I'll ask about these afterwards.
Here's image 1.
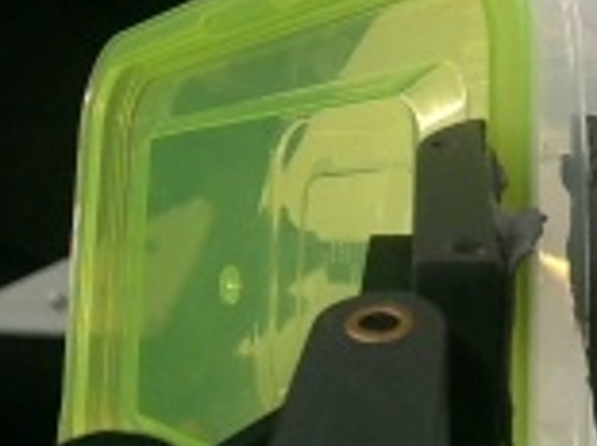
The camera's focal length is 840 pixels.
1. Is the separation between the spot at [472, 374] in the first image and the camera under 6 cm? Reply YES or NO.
NO
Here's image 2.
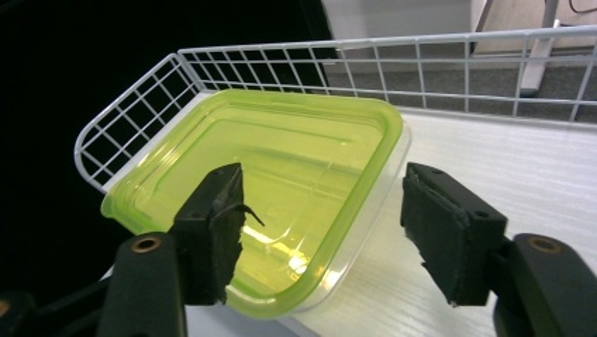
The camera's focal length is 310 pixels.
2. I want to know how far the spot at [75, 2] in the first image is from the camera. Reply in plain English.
The camera is separated from the spot at [75, 2] in the first image by 119.8 cm.
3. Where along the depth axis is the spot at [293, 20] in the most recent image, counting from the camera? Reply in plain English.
From the lens, the spot at [293, 20] in the most recent image is about 155.4 cm away.
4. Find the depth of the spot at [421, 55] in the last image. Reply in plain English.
The camera's distance to the spot at [421, 55] in the last image comes out to 166.8 cm.
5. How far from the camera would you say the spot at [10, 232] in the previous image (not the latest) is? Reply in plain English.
The spot at [10, 232] in the previous image (not the latest) appears at a camera distance of 126.1 cm.
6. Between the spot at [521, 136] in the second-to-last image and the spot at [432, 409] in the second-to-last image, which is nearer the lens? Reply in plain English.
Measured from the camera, the closer of the spot at [432, 409] in the second-to-last image and the spot at [521, 136] in the second-to-last image is the spot at [432, 409] in the second-to-last image.
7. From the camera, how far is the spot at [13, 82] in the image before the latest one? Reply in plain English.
As far as I can tell, the spot at [13, 82] in the image before the latest one is 119.9 cm from the camera.
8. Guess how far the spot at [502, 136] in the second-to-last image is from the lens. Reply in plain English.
The spot at [502, 136] in the second-to-last image has a depth from the camera of 10.9 cm.
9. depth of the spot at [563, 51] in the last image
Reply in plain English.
The spot at [563, 51] in the last image lies at roughly 129.3 cm from the camera.
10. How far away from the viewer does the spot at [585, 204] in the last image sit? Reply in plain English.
The camera sees the spot at [585, 204] in the last image at a depth of 13.0 cm.
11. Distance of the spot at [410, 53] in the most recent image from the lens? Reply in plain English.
The picture puts the spot at [410, 53] in the most recent image at a depth of 166.7 cm.
